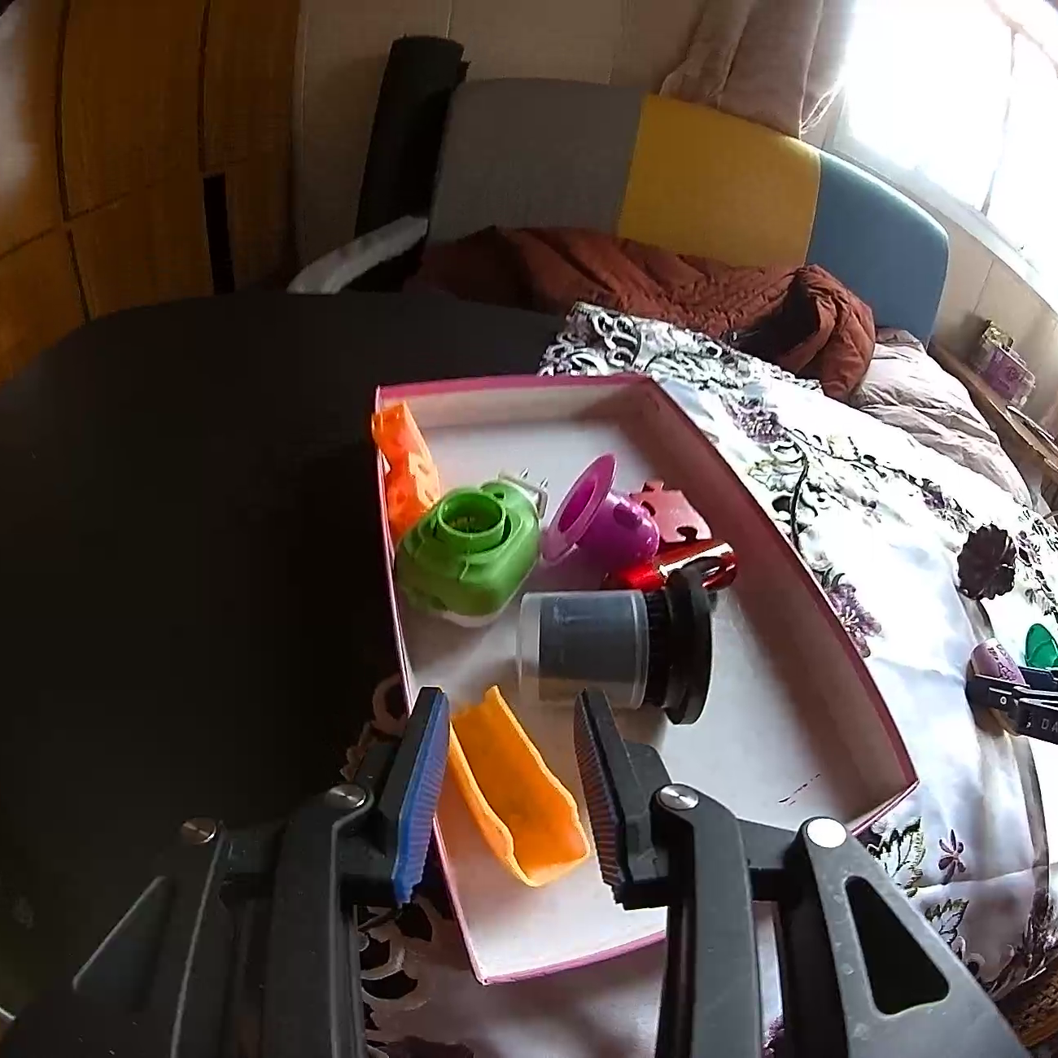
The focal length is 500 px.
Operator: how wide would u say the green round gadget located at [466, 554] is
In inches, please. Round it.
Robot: 2 inches
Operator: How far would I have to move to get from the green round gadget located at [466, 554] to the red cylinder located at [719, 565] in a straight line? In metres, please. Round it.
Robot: 0.12 metres
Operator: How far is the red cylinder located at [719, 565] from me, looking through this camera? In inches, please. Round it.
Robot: 9 inches
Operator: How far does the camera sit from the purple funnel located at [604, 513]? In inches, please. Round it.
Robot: 9 inches
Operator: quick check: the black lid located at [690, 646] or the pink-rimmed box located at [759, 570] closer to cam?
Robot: the black lid
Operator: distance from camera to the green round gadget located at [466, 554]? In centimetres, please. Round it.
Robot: 19 centimetres
